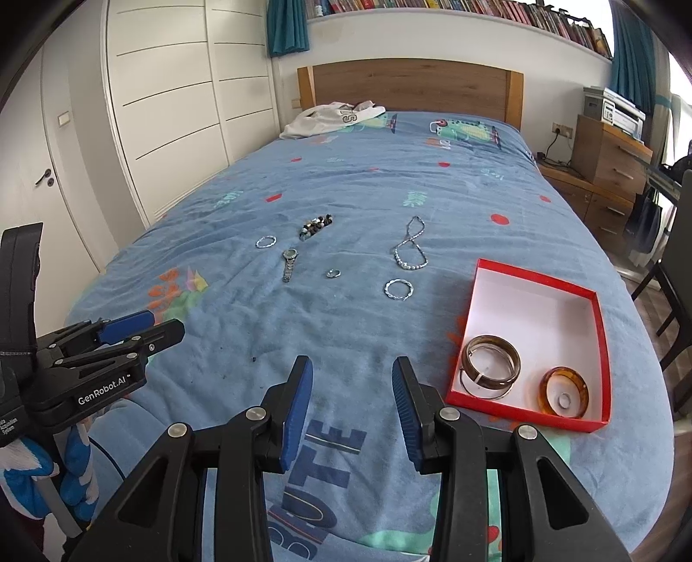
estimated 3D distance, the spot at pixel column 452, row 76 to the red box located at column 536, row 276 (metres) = 1.65
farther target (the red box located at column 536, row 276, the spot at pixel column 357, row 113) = spot at pixel column 357, row 113
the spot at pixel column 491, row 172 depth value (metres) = 0.74
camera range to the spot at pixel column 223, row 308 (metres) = 0.37
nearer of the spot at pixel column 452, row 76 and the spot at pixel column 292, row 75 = spot at pixel column 452, row 76
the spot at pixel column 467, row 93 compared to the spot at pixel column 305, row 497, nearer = spot at pixel column 305, row 497
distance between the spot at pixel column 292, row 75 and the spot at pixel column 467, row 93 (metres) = 1.28
